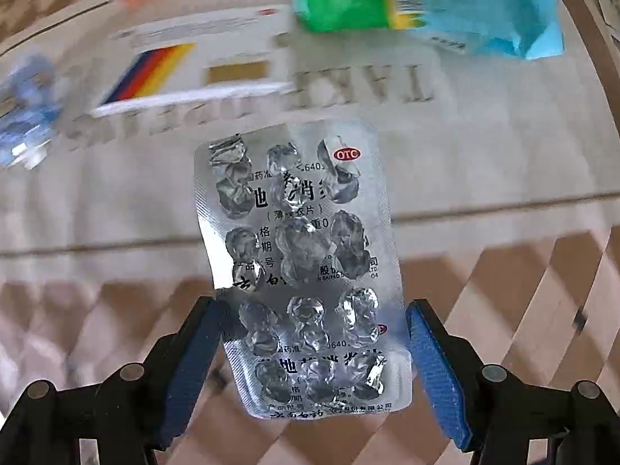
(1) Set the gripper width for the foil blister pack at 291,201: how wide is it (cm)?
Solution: 6 cm
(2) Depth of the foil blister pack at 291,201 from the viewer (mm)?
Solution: 115 mm
